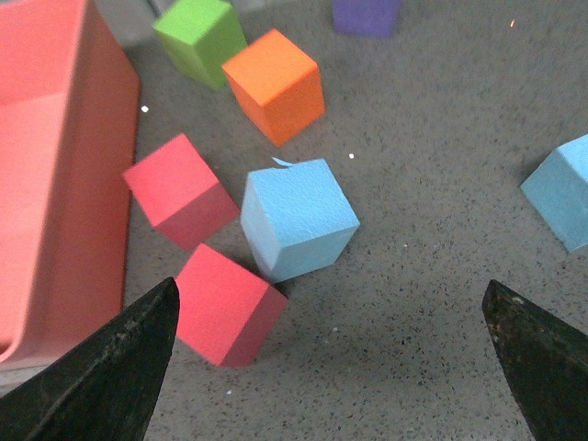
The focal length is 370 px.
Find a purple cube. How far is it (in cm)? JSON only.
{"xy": [360, 17], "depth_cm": 36.3}
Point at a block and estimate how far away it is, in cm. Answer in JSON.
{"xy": [274, 80], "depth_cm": 29.8}
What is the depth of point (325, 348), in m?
0.267
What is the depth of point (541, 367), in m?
0.080
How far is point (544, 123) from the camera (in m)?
0.307
